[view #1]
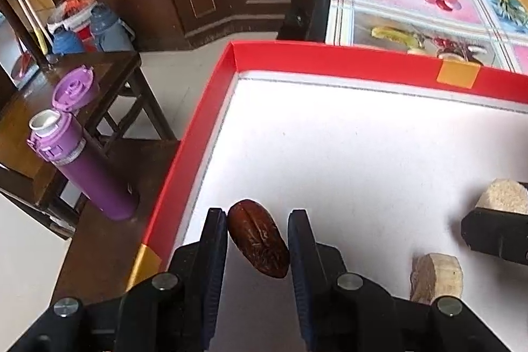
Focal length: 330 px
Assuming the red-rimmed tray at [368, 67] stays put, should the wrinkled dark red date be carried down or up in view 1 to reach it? up
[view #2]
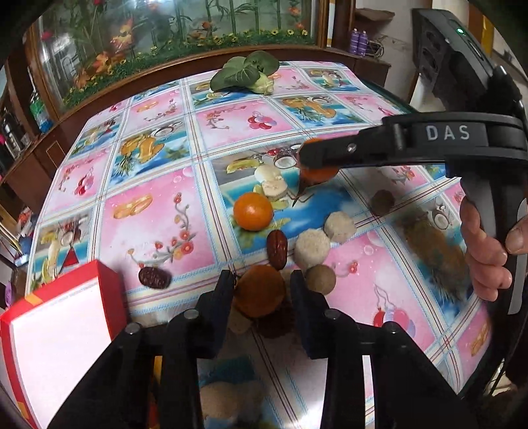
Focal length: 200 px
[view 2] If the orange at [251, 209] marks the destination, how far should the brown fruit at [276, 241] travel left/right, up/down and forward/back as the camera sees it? 0.018 meters to the left / 0.025 meters up / 0.003 meters forward
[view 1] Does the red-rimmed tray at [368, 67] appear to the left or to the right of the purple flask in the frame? right
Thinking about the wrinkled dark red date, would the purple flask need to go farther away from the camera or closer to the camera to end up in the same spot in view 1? closer
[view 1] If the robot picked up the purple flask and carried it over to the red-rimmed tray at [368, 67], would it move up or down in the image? up
